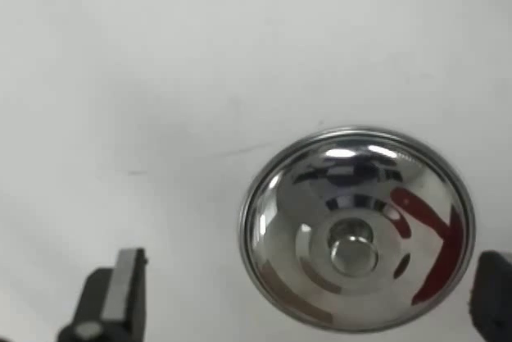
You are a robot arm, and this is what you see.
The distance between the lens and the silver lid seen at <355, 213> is 24 centimetres.
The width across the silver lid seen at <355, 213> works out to 9 centimetres.
